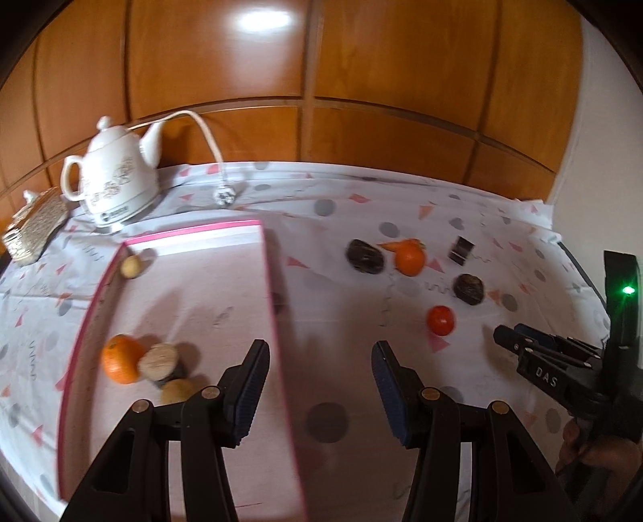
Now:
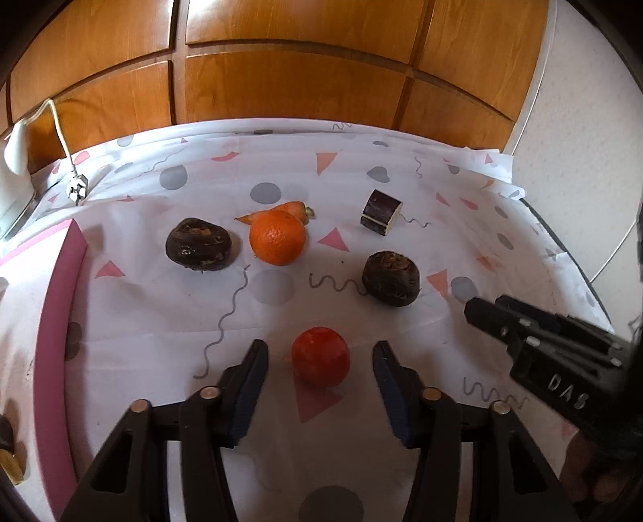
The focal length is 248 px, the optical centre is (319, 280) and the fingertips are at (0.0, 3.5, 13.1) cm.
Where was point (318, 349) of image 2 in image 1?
[442, 315]
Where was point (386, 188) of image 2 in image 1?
[463, 234]
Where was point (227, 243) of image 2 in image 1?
[382, 258]
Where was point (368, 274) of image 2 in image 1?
[459, 284]
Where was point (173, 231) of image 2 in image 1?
[350, 245]
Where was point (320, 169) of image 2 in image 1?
[421, 216]
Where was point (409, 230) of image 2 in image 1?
[476, 263]
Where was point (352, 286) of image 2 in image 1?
[448, 292]
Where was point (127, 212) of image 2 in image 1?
[296, 225]
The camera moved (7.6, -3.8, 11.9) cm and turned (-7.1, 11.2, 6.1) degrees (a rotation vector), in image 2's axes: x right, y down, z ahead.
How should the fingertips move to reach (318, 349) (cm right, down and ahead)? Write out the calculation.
Same point in image 1: (442, 315)
Lens distortion: small
With the camera's turn undone = (442, 315) rotated by (7.1, -11.2, -6.1) degrees = (387, 273)
Parallax in y = 273 - 349 = -76 px
Pixels from centre = 273 - 280 = -7 px
Depth = (focal length × move down - pixels from centre × move ahead) / parallax = (248 × (-3.8) - (-7) × 11.9) / (-76) = (-942.4 - (-83.3)) / (-76) = -859.1 / (-76) = 11.3 cm
Right of the camera = (x - centre x) × depth / focal length = (318 - 319) × 11.3 / 248 = 0.0 cm
Down from the camera = (y - centre y) × depth / focal length = (349 - 280) × 11.3 / 248 = 3.1 cm
Offset = (right, down, depth) - fingertips = (0.0, 3.1, 11.3) - (0.0, 3.5, 13.1) = (0.0, -0.4, -1.8) cm
If I closed now, would that point be between the fingertips? yes
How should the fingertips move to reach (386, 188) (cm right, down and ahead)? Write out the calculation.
Same point in image 1: (463, 234)
Lens distortion: too large to triangulate
Estimated depth ≈ 26.6 cm
Right of the camera ≈ 7.8 cm
Down from the camera ≈ -10.6 cm
Offset = (right, down, depth) - fingertips = (7.8, -10.6, 26.6) - (0.0, 3.5, 13.1) = (7.8, -14.1, 13.5) cm
If I closed now, would that point be between the fingertips? no
